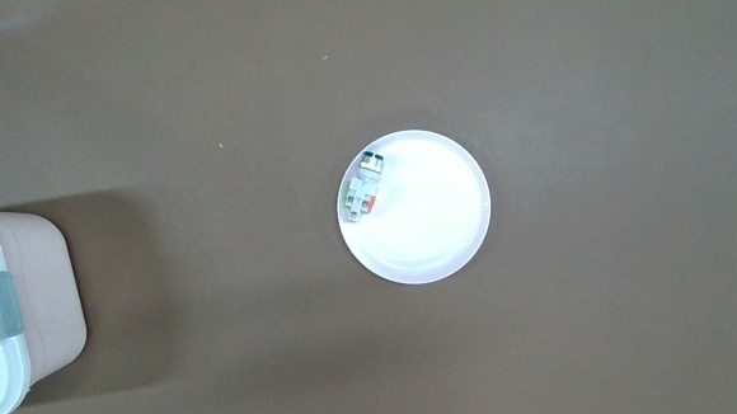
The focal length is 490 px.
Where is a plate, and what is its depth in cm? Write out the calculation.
Pixel: (425, 227)
Opposite edges: (413, 130), (413, 283)
Span in pixels = 283 - 130 = 153 px
Actual span ≈ 18.7 cm
Distance from the camera = focal length * actual span / span in pixels = 490 * 18.7 / 153 = 59.9 cm
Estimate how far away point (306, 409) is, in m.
0.638
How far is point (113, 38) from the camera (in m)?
0.597
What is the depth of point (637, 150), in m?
0.597
